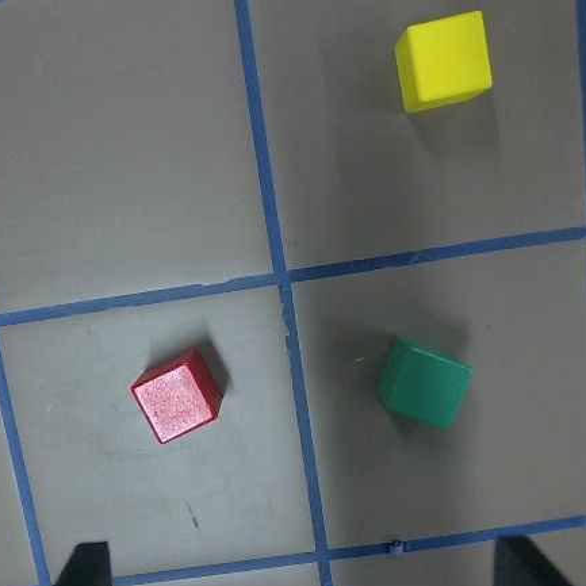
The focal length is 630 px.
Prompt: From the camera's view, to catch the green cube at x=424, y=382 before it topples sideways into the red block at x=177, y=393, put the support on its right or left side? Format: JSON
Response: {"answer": "left"}

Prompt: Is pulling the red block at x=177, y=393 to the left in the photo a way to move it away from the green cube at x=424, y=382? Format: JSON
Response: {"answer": "yes"}

